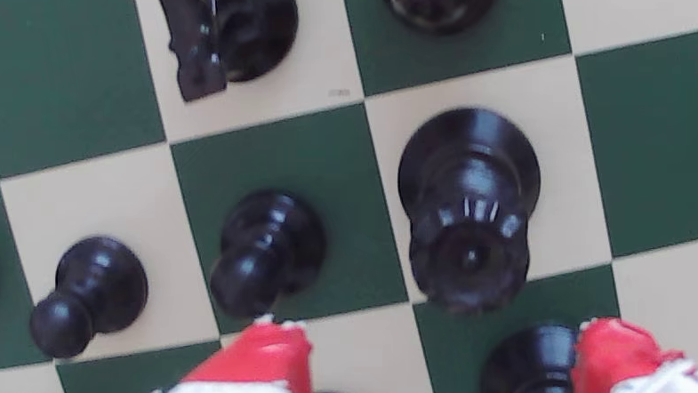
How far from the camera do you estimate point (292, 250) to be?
185mm

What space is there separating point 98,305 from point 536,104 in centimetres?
8.5

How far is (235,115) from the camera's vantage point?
0.624 feet

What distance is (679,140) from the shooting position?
183 mm

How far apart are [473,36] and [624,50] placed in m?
0.026

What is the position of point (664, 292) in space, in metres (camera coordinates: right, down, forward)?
(0.056, 0.017, 0.190)

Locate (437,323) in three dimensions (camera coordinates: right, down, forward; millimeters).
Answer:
(15, 23, 195)

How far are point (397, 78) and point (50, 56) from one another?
64mm

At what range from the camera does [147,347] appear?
20.2cm

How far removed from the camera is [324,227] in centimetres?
19.3

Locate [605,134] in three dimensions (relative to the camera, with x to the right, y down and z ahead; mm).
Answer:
(44, -10, 184)

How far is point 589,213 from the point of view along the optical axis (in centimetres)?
18.8

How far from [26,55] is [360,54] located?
6.2cm

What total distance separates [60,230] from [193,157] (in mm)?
31

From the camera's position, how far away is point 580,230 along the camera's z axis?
0.188m

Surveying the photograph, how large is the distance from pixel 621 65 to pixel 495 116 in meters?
0.023

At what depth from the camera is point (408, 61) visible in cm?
18.5

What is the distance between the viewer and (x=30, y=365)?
20.6 cm
